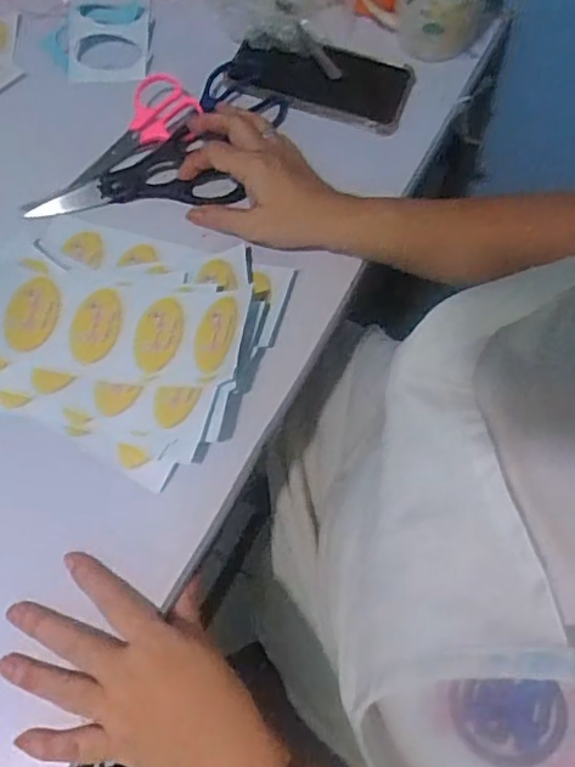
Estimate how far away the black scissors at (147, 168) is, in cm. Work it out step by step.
Edges: (24, 210), (244, 193)
True span across the view ≈ 18.7 cm
Span in pixels = sqrt((244 - 24)^2 + (210 - 193)^2) = 221 px
Focal length ≈ 680 px
Depth = focal length * true span / span in pixels = 680 * 18.7 / 221 = 57.5 cm
